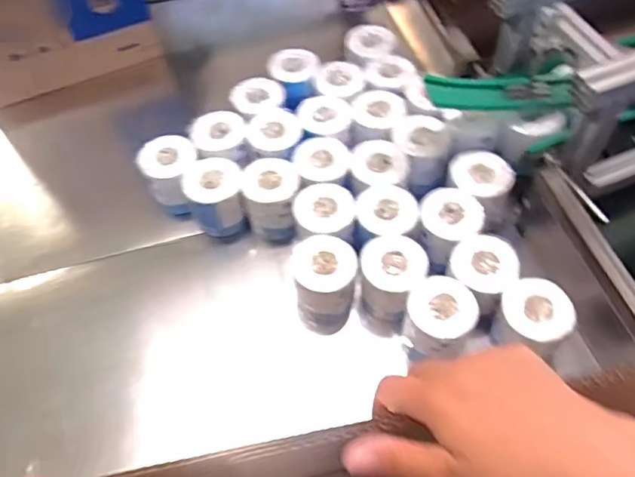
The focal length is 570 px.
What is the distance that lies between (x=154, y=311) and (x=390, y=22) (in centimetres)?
86.2

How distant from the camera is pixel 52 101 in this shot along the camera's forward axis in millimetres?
1197

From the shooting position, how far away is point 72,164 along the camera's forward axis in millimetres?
1250

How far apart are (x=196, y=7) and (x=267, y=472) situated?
59.81 inches

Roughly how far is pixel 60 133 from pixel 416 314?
85.9 centimetres

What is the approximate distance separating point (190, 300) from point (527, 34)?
791 mm

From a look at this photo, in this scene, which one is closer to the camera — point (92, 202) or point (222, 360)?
point (222, 360)

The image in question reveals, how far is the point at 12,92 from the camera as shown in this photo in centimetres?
115.5

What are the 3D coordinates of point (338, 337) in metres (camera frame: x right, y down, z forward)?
(0.042, 0.195, 1.126)

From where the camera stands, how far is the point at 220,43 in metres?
1.669

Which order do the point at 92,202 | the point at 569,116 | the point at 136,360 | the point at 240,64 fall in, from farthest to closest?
the point at 240,64 > the point at 92,202 > the point at 136,360 > the point at 569,116

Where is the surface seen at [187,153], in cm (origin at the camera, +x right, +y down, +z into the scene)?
(-23.1, -15.0, 101.5)

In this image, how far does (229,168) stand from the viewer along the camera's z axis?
980 mm

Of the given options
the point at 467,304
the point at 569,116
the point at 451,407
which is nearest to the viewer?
the point at 451,407

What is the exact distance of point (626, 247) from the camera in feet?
7.044

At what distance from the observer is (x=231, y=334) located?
1.157 m

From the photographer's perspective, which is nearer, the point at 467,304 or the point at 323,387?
the point at 467,304

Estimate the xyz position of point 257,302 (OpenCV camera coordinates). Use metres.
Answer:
(-0.120, 0.127, 1.142)

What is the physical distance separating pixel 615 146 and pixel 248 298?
64.81 inches

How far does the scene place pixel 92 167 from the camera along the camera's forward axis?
1277mm

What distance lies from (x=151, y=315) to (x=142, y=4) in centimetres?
66.6

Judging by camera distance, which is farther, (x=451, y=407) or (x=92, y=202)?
(x=92, y=202)

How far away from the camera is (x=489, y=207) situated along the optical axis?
1.021 metres
